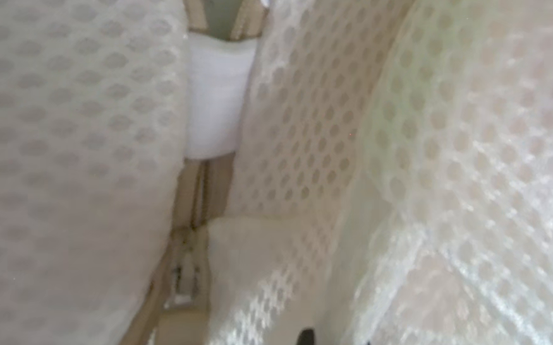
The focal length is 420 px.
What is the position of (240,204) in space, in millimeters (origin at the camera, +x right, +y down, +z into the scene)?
(-8, 7, 107)

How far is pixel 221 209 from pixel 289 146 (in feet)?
0.08

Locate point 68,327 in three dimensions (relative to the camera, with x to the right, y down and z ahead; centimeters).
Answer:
(-4.3, 3.0, 10.2)

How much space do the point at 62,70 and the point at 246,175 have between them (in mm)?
43

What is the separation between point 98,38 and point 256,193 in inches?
1.82

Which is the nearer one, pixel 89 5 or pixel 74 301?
pixel 89 5

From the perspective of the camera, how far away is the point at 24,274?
95 mm

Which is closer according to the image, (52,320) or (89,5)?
(89,5)

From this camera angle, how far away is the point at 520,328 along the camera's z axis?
3.28 inches

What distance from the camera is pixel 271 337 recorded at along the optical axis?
106 millimetres

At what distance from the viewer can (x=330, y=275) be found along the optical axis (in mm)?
89

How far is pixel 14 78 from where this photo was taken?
0.263 ft

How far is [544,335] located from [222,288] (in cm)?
7.2

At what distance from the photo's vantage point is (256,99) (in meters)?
0.10

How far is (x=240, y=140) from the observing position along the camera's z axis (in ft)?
0.34

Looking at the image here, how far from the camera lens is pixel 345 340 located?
85 mm

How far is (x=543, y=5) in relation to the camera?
5.8cm

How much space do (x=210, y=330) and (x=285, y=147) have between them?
0.154 ft

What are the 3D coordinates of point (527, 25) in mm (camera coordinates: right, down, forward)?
(39, -21, 60)
